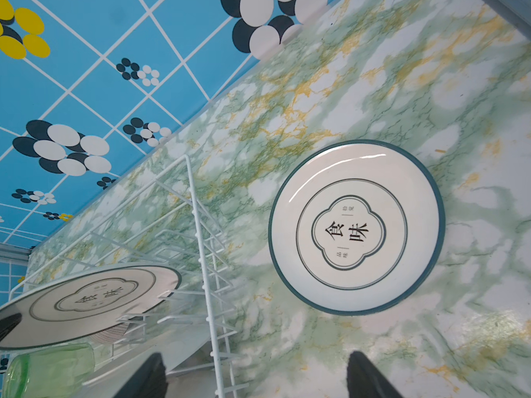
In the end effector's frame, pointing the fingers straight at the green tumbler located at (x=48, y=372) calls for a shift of 29.9 centimeters left and 27.5 centimeters down.
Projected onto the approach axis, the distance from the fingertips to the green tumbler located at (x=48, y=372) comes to 18.6 centimeters.
